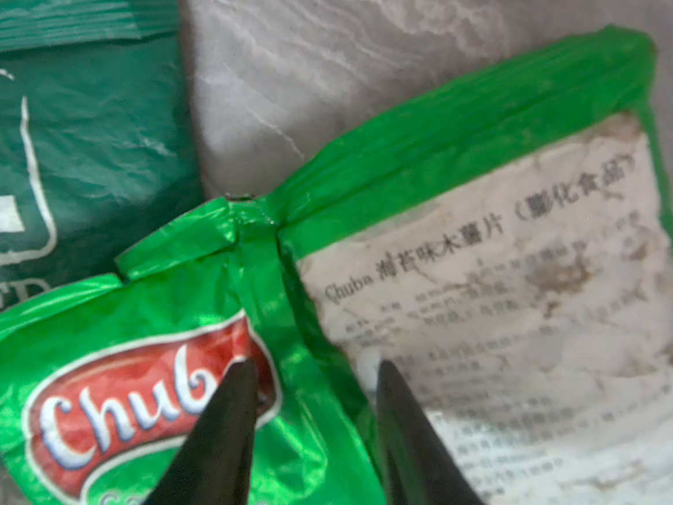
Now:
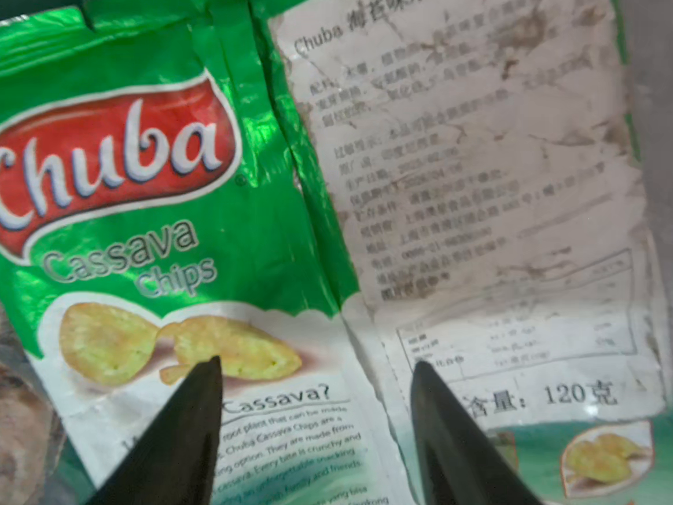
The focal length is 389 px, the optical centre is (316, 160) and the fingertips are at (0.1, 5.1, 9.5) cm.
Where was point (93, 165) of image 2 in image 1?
[149, 403]
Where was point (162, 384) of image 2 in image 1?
out of view
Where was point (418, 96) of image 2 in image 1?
[455, 326]
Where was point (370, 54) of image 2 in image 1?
[403, 296]
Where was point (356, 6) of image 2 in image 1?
[384, 256]
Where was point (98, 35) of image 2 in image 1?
[133, 280]
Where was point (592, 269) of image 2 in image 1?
[669, 477]
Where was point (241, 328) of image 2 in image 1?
out of view
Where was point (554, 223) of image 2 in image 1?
[618, 443]
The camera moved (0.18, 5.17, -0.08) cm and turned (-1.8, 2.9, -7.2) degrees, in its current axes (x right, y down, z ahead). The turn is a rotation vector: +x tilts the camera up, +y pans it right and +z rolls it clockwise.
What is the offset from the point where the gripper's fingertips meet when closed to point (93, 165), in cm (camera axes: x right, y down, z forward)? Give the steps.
In image 1: (149, 403)
Lens distortion: small
Without the rotation = (149, 403) rotated by (1.8, -2.9, 7.2) degrees = (100, 368)
Disparity in y = 368 - 165 = 203 px
Pixels from centre = 368 - 160 = 208 px
Depth = (focal length * move down - pixels from centre * move ahead) / disparity = (389 * 5.17 - 208 * (-0.08)) / 203 = (2011.13 - (-16.64)) / 203 = 2027.77 / 203 = 10.0 cm
Right of the camera = (x - centre x) * depth / focal length = (93 - 316) * 10.0 / 389 = -5.7 cm
Down from the camera = (y - centre y) * depth / focal length = (165 - 160) * 10.0 / 389 = 0.1 cm
From the fingertips = (right, down, depth) - fingertips = (-5.7, 0.1, 10.0) - (0.1, 5.1, 9.5) = (-5.8, -5.0, 0.5) cm
If I closed now, would that point be between the fingertips? no
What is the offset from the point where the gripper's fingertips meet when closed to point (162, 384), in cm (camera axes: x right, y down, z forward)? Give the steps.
In image 1: out of view, so can't triangulate
Depth by eye ≈ 11.9 cm
Right of the camera ≈ -4.7 cm
Down from the camera ≈ 6.4 cm
From the fingertips = (right, down, depth) - fingertips = (-4.7, 6.4, 11.9) - (0.1, 5.1, 9.5) = (-4.8, 1.3, 2.4) cm
If I closed now, would that point be between the fingertips? no
